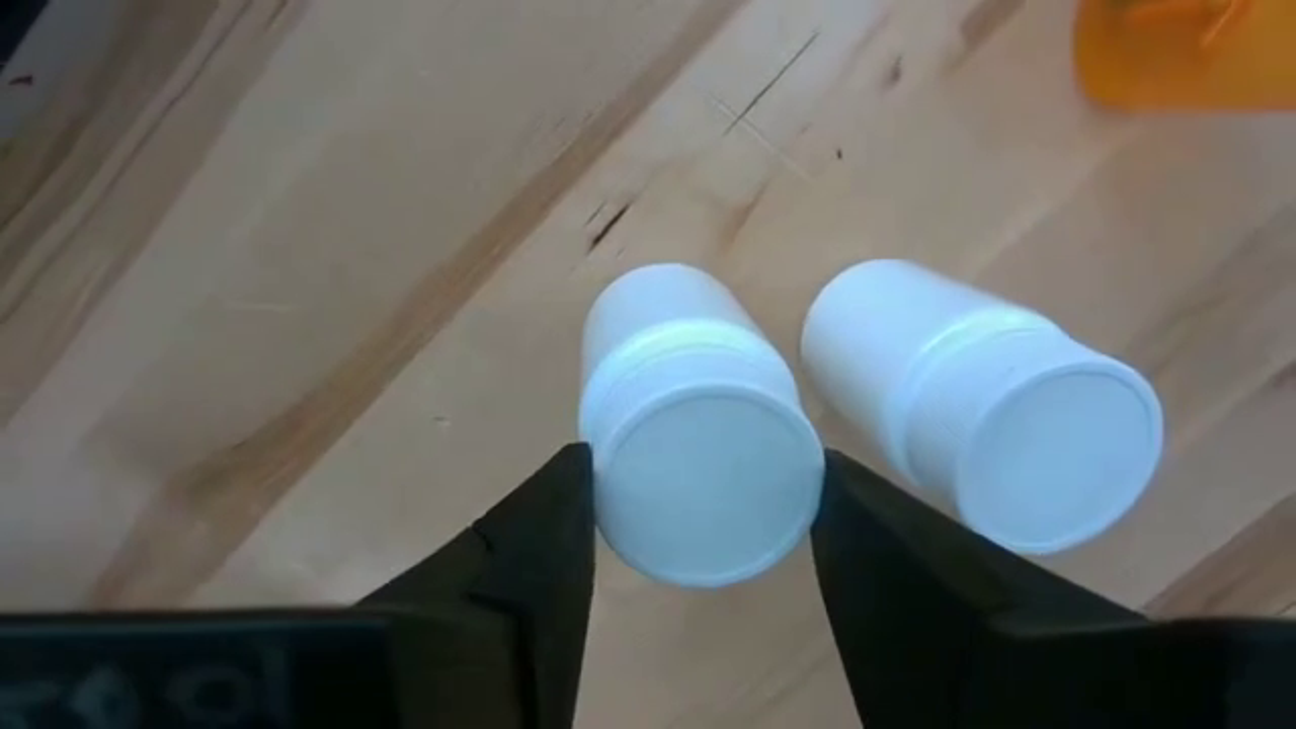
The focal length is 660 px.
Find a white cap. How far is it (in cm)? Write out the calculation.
Position in the image: (695, 426)
Edge pixels: (593, 444), (798, 405)
Size in pixels = sqrt((798 - 593)**2 + (444 - 405)**2) = 209 px
Actual size ~ 3.0 cm
Depth = focal length * actual size / size in pixels = 660 * 3.0 / 209 = 9.5 cm
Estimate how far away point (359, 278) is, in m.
0.148
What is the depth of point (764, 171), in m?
0.151
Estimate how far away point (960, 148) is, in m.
0.154
